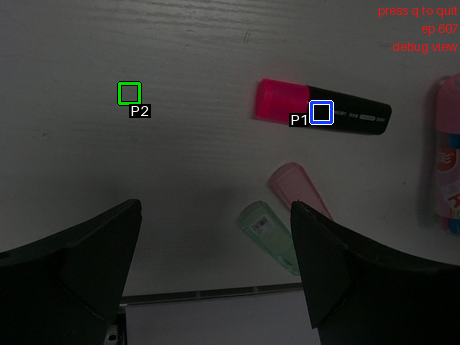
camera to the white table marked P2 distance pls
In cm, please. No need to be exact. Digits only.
18
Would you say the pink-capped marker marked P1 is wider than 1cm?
Yes.
